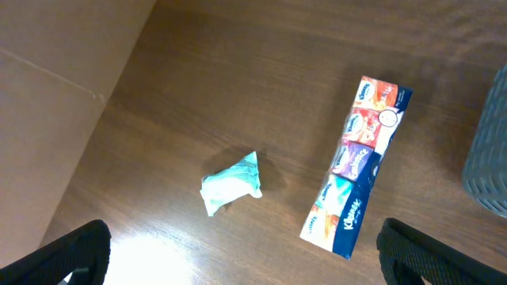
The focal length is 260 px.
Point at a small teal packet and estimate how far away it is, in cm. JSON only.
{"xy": [234, 182], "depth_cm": 43.4}
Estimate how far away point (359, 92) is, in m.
0.397
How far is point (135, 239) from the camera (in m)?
0.513
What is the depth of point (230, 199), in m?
0.452
